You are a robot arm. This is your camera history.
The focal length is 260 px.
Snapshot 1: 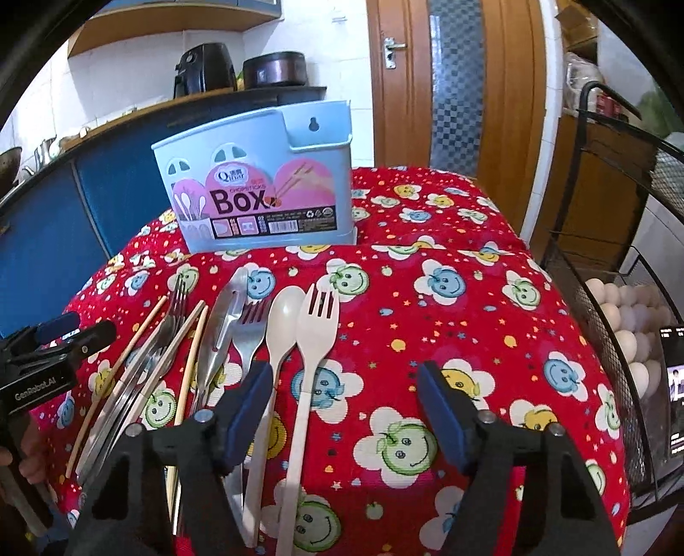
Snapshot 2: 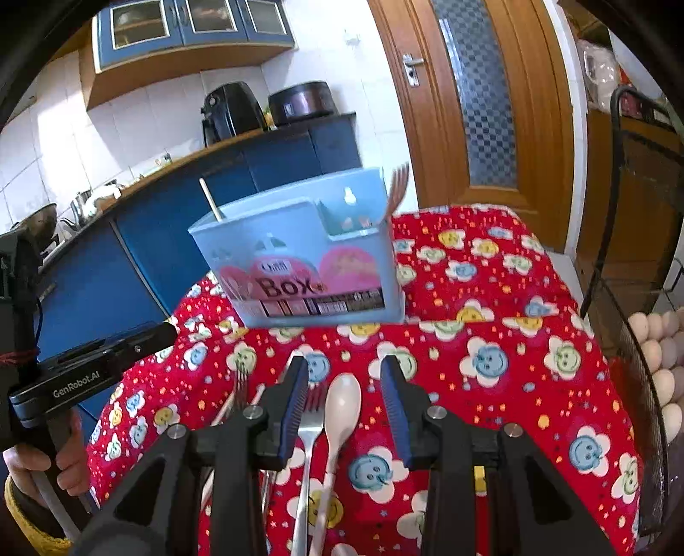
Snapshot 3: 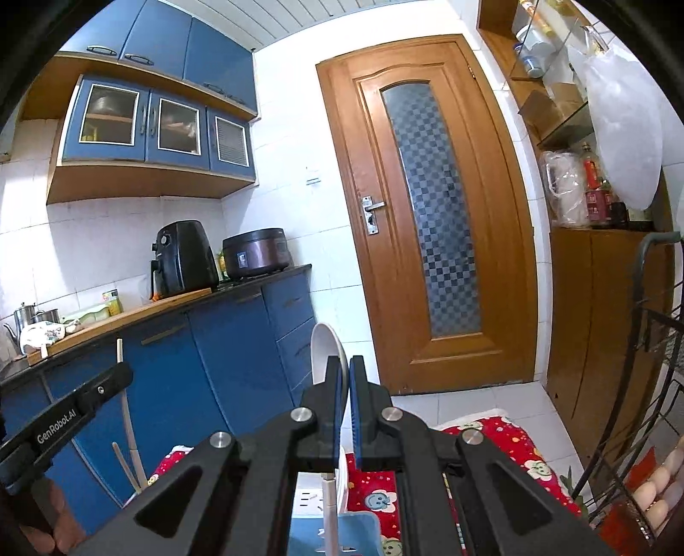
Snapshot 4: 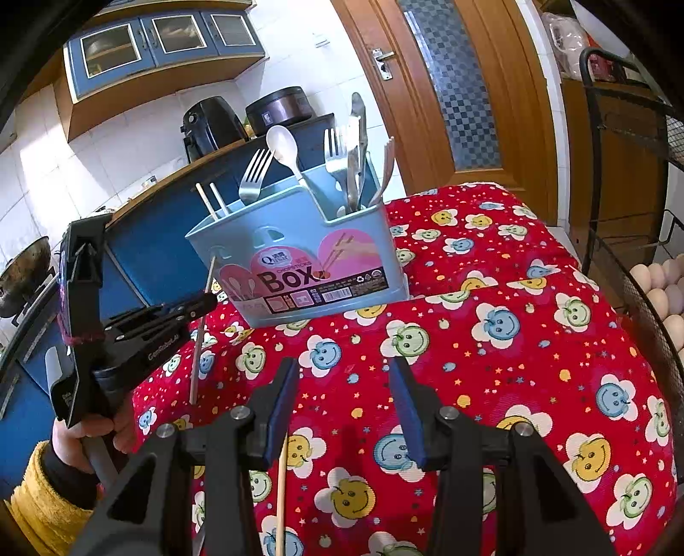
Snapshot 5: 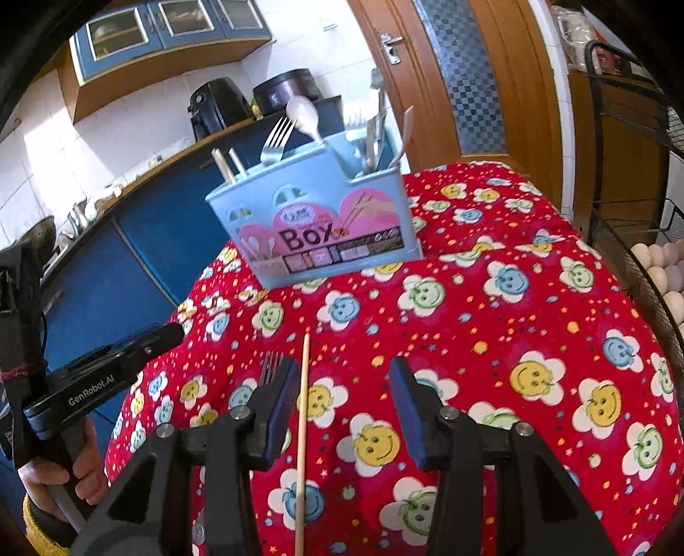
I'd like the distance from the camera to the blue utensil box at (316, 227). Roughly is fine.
9in
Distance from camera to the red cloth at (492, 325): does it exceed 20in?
no
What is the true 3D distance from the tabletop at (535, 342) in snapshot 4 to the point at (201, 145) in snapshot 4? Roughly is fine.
47in
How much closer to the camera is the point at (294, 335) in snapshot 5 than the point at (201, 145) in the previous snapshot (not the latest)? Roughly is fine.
24in
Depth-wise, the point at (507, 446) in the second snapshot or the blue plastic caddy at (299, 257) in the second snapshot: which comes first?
the point at (507, 446) in the second snapshot
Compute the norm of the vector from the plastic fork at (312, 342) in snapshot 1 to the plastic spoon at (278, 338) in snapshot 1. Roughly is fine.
1in
